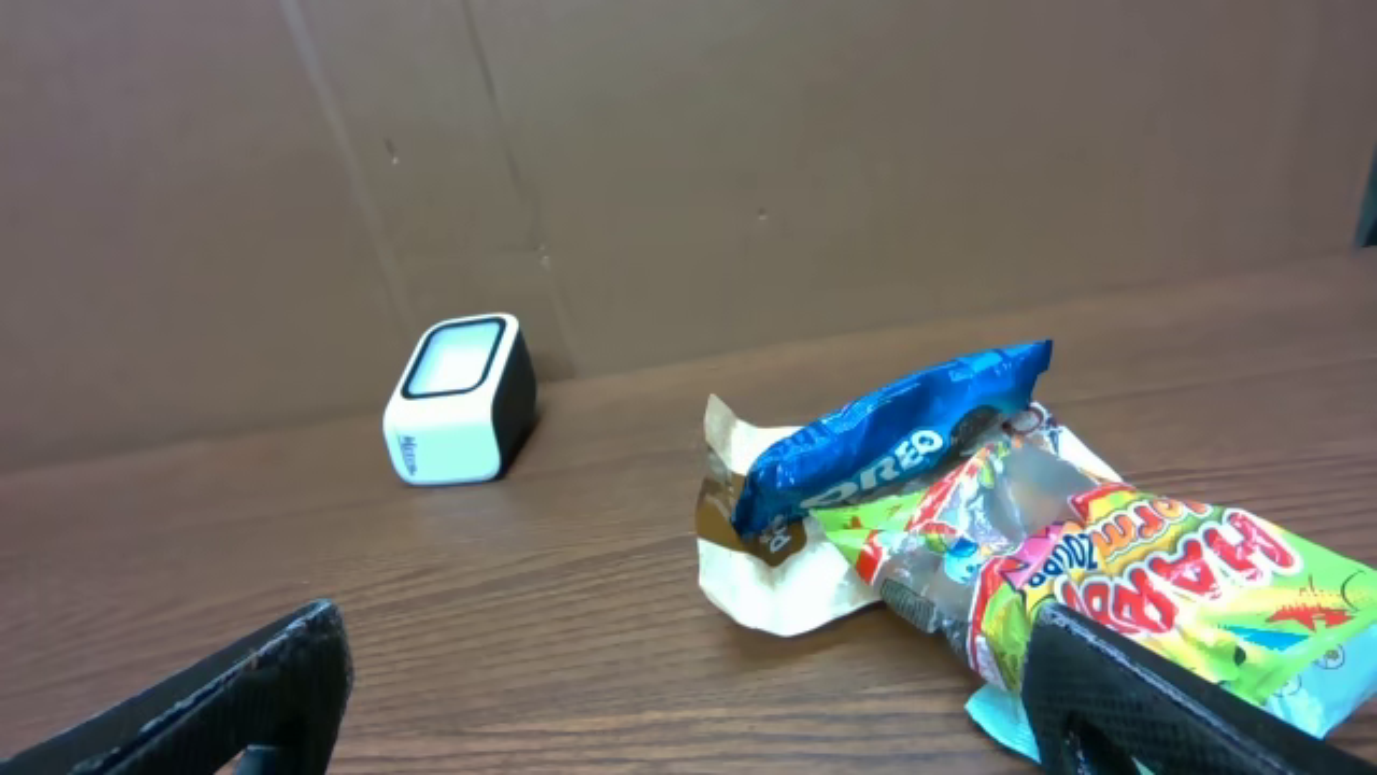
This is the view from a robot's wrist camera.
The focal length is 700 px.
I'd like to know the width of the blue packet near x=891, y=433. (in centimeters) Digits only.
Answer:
4.6
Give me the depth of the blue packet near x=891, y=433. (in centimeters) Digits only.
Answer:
35.2
